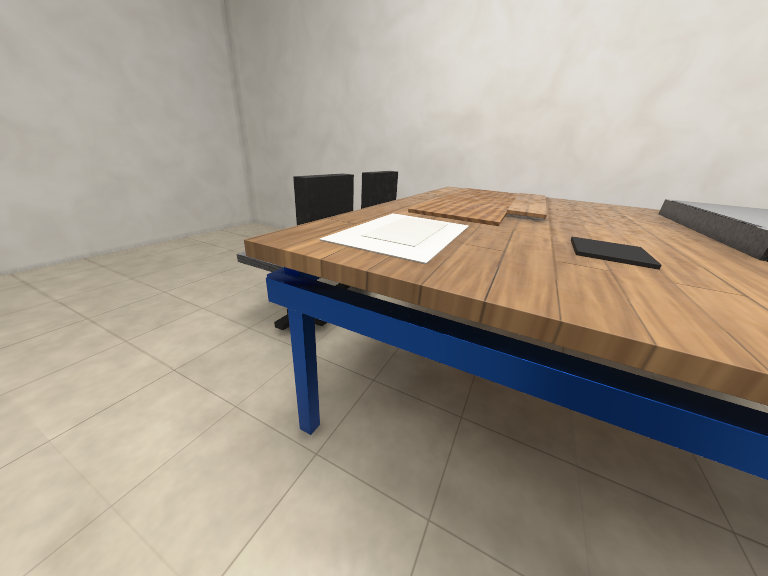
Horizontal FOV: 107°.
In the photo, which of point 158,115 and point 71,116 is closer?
point 71,116

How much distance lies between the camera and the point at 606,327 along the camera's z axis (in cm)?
48.3

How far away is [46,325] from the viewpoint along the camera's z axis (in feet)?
5.573

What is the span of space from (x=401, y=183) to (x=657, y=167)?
2.023 m

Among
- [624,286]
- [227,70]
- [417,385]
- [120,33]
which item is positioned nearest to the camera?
[624,286]

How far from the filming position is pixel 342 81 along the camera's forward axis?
112.64 inches

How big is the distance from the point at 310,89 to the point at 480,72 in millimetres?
1767

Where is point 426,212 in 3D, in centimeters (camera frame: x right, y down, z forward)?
(18.9, -33.6, 126.9)

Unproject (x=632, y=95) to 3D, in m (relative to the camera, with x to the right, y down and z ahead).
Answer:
(1.734, -1.344, 1.988)

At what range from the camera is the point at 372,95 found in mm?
2779

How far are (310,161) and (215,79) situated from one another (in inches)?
54.20

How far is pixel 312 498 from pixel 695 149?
10.008 feet

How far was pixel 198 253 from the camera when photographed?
291.6cm

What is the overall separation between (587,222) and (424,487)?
1.352 metres

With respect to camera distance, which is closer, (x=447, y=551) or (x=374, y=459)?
(x=447, y=551)

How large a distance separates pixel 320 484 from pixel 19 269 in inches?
123.40

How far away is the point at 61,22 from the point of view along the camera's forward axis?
7.171 ft

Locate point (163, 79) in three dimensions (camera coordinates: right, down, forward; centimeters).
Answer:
(-218.8, -206.8, 282.6)

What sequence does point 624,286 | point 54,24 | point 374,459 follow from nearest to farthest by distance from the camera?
point 624,286
point 374,459
point 54,24

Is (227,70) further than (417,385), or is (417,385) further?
(227,70)

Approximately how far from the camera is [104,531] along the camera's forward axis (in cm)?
83.8

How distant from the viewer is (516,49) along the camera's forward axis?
217.7 centimetres

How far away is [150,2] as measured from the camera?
2.604 metres
